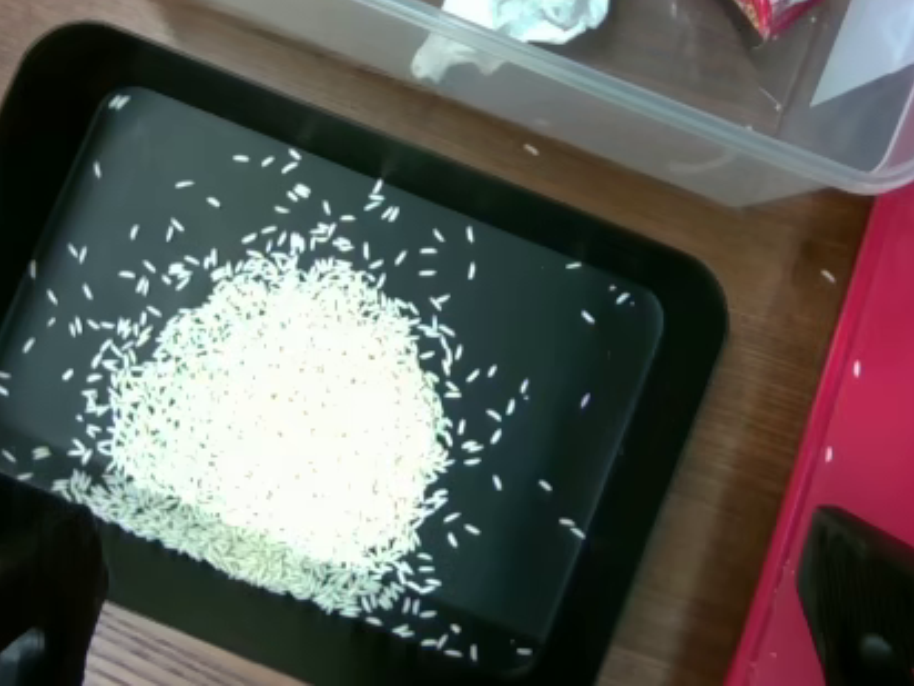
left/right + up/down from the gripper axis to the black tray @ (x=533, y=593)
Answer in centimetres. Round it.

3 centimeters to the right, 16 centimeters down

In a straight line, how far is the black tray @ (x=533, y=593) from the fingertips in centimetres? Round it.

21 centimeters

